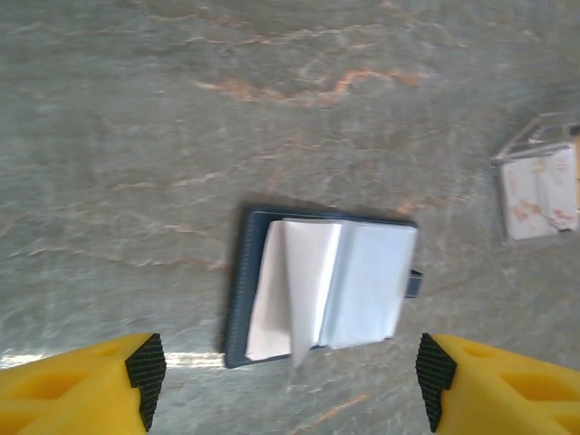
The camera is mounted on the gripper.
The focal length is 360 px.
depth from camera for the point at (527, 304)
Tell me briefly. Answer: Roughly 44.1 cm from the viewpoint.
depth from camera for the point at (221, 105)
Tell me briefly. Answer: Roughly 19.8 cm from the viewpoint.
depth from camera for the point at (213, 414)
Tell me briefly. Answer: Roughly 23.8 cm from the viewpoint.
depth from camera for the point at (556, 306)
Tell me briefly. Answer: Roughly 48.8 cm from the viewpoint.
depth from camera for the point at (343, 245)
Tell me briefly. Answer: Roughly 25.1 cm from the viewpoint.
